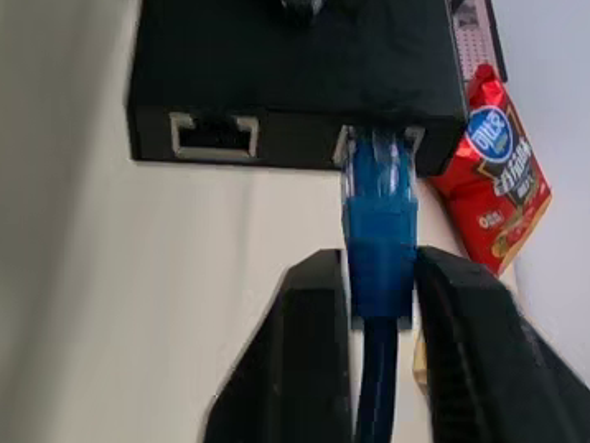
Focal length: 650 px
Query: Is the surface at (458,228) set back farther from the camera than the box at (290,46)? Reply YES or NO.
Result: YES
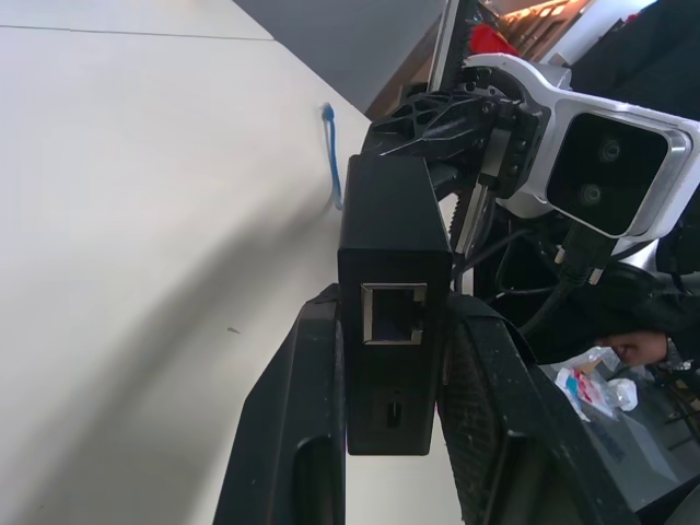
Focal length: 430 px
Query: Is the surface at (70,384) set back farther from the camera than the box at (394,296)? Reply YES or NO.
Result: YES
